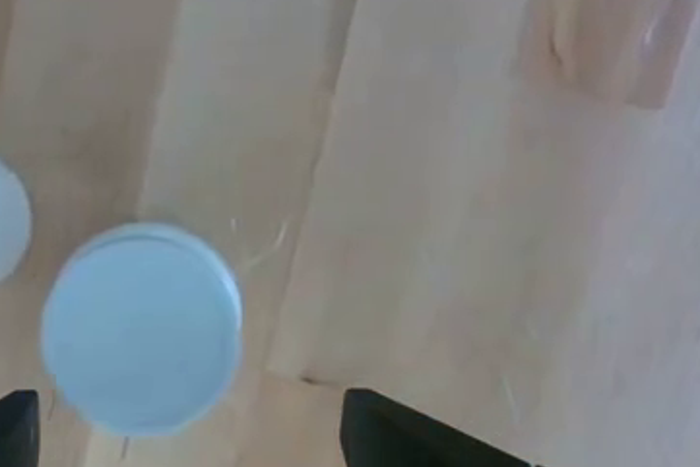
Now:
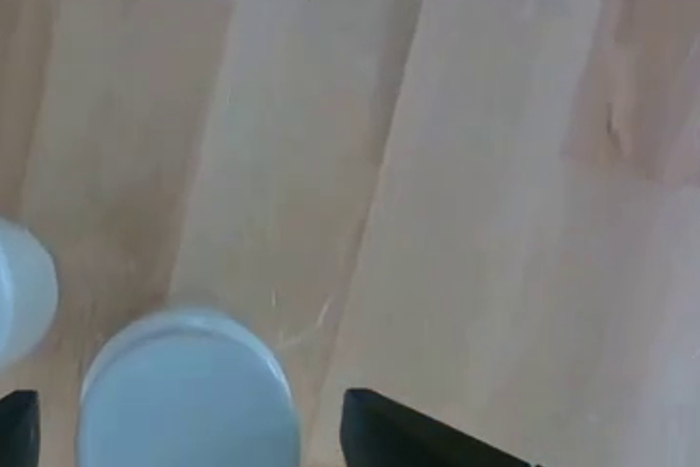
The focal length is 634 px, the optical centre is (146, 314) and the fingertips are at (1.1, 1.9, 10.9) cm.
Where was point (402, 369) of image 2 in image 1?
[354, 289]
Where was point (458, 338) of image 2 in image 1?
[406, 258]
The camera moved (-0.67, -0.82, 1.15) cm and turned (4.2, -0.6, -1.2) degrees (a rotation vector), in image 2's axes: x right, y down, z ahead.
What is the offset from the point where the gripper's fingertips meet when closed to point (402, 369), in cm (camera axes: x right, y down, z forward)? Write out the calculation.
Match in image 1: (354, 289)
Lens distortion: small
Corrected for the turn = (354, 289) rotated by (-4.2, 0.6, 1.2) degrees = (361, 340)
Disparity in x = 361 - 402 = -41 px
Pixels from centre = 361 - 146 = 215 px
Depth = (focal length * move right - pixels from centre * move ahead) / disparity = (634 * (-0.67) - 215 * 1.15) / (-41) = (-424.78 - 247.25) / (-41) = -672.03 / (-41) = 16.4 cm
Right of the camera = (x - centre x) * depth / focal length = (402 - 146) * 16.4 / 634 = 6.6 cm
Down from the camera = (y - centre y) * depth / focal length = (369 - 314) * 16.4 / 634 = 1.4 cm
From the fingertips = (right, down, depth) - fingertips = (6.6, 1.4, 16.4) - (1.1, 1.9, 10.9) = (5.5, -0.5, 5.5) cm
Between the fingers? no
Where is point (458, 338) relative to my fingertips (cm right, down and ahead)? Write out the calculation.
Match in image 1: (406, 258)
Lens distortion: small
Corrected for the turn = (406, 258) rotated by (-4.2, 0.6, 1.2) degrees = (414, 310)
Disparity in x = 414 - 458 = -44 px
Pixels from centre = 414 - 146 = 268 px
Depth = (focal length * move right - pixels from centre * move ahead) / disparity = (634 * (-0.67) - 268 * 1.15) / (-44) = (-424.78 - 308.2) / (-44) = -732.98 / (-44) = 16.7 cm
Right of the camera = (x - centre x) * depth / focal length = (458 - 146) * 16.7 / 634 = 8.2 cm
Down from the camera = (y - centre y) * depth / focal length = (338 - 314) * 16.7 / 634 = 0.6 cm
From the fingertips = (right, down, depth) - fingertips = (8.2, 0.6, 16.7) - (1.1, 1.9, 10.9) = (7.1, -1.3, 5.8) cm
Between the fingers? no
